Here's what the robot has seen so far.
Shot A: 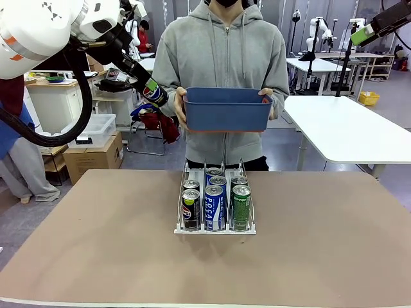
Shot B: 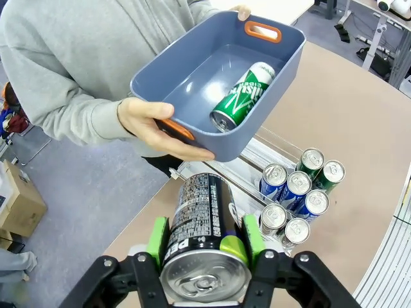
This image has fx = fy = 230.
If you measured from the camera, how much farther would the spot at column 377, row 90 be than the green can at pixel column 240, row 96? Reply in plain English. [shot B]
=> By about 12.5in.
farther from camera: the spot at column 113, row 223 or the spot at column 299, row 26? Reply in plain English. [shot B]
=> The spot at column 299, row 26 is more distant.
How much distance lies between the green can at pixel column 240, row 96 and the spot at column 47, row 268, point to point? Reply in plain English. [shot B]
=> That's roughly 78.8in.
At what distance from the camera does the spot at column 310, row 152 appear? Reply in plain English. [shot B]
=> It's roughly 18.4in from the lens.
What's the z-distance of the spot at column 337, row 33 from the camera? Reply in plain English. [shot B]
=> Its depth is about 81.6in.
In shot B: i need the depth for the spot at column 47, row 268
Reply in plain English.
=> Looks like 55.6in.
